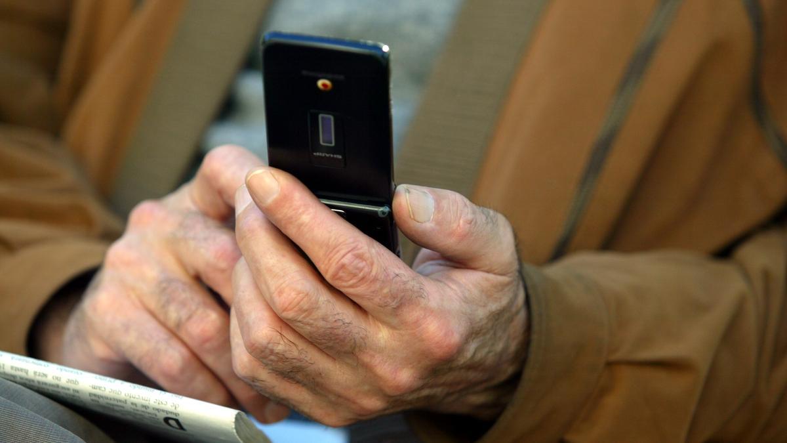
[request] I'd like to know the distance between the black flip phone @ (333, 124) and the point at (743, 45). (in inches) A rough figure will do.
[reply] About 12 in, straight-line.
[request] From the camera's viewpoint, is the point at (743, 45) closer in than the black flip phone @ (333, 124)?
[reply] Nope.
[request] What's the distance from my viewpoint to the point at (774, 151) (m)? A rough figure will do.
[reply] 0.63 m from the camera.
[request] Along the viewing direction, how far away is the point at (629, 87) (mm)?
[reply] Looks like 630 mm.
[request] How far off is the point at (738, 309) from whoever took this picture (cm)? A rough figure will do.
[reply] Somewhere near 58 cm.
